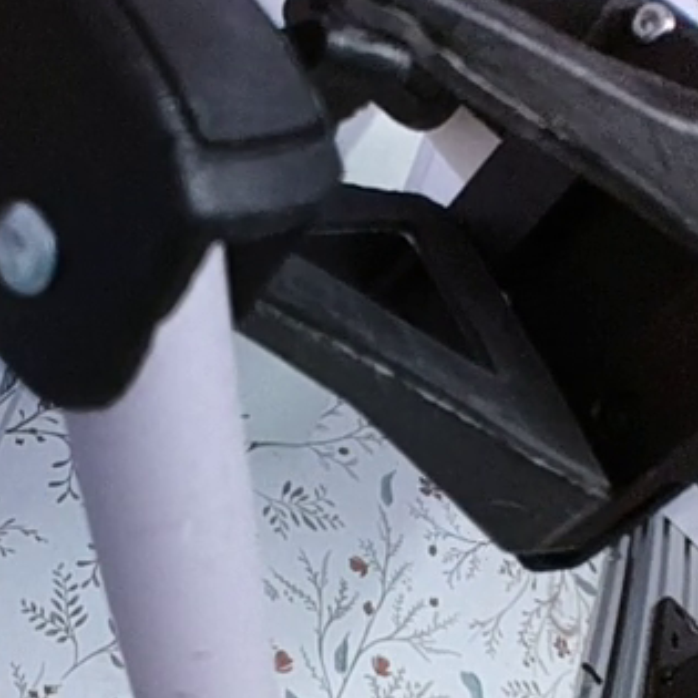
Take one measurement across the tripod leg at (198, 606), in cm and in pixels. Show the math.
Real span ≈ 1.2 cm
Edges: (113, 617), (262, 598)
Span in pixels = sqrt((262 - 113)^2 + (617 - 598)^2) = 150 px
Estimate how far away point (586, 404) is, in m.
0.116
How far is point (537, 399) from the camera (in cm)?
11.0
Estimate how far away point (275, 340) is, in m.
0.088
